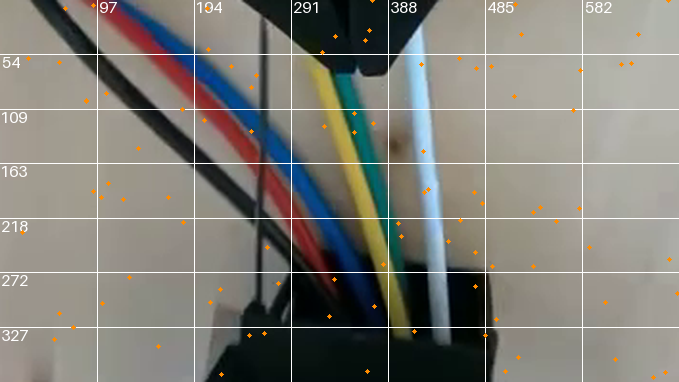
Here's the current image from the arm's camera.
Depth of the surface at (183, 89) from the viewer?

about 16.2 cm

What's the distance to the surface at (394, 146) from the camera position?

about 15.8 cm

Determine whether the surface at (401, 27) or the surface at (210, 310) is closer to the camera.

the surface at (401, 27)

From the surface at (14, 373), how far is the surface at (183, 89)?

about 11.1 cm

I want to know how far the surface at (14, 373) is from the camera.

about 20.7 cm

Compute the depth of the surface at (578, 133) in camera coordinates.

about 14.7 cm

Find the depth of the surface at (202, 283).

about 18.3 cm

